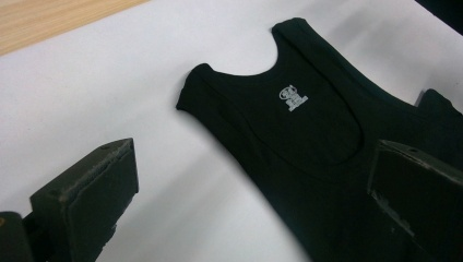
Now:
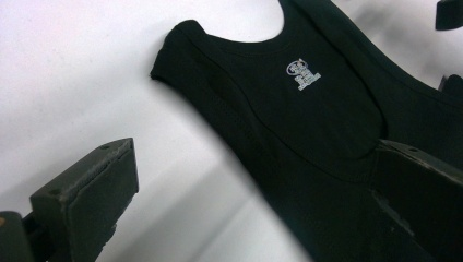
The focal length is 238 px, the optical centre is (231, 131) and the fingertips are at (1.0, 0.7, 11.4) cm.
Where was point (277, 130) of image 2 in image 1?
[271, 144]
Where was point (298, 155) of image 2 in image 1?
[288, 162]
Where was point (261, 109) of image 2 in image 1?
[258, 128]
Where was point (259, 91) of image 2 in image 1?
[257, 114]
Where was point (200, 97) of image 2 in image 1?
[212, 122]
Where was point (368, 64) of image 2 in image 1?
[350, 86]
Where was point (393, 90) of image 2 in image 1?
[371, 106]
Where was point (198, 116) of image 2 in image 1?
[211, 136]
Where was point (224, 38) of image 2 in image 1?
[229, 74]
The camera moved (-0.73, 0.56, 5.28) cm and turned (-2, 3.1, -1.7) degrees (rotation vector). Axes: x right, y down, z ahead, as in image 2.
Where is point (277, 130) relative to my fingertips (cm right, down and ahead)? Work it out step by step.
Match in image 1: (271, 144)
Lens distortion: small
With the camera's turn undone = (271, 144) rotated by (2, -3.1, 1.7) degrees = (258, 137)
Disparity in x = 258 - 277 = -19 px
Pixels from centre = 258 - 231 = 27 px
Depth = (focal length * move right - pixels from centre * move ahead) / disparity = (238 * (-0.73) - 27 * 5.28) / (-19) = (-173.74 - 142.56) / (-19) = -316.3 / (-19) = 16.6 cm
Right of the camera = (x - centre x) * depth / focal length = (277 - 231) * 16.6 / 238 = 3.2 cm
Down from the camera = (y - centre y) * depth / focal length = (130 - 131) * 16.6 / 238 = -0.1 cm
From the fingertips = (right, down, depth) - fingertips = (3.2, -0.1, 16.6) - (1.0, 0.7, 11.4) = (2.2, -0.8, 5.2) cm
Would the fingertips close on that exact spot? no
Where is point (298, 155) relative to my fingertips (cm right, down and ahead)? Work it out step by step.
Match in image 1: (288, 162)
Lens distortion: small
With the camera's turn undone = (288, 162) rotated by (2, -3.1, 1.7) degrees = (274, 155)
Disparity in x = 274 - 298 = -24 px
Pixels from centre = 274 - 231 = 43 px
Depth = (focal length * move right - pixels from centre * move ahead) / disparity = (238 * (-0.73) - 43 * 5.28) / (-24) = (-173.74 - 227.04) / (-24) = -400.78 / (-24) = 16.7 cm
Right of the camera = (x - centre x) * depth / focal length = (298 - 231) * 16.7 / 238 = 4.7 cm
Down from the camera = (y - centre y) * depth / focal length = (155 - 131) * 16.7 / 238 = 1.7 cm
From the fingertips = (right, down, depth) - fingertips = (4.7, 1.7, 16.7) - (1.0, 0.7, 11.4) = (3.7, 1.0, 5.3) cm
Would the fingertips close on that exact spot? no
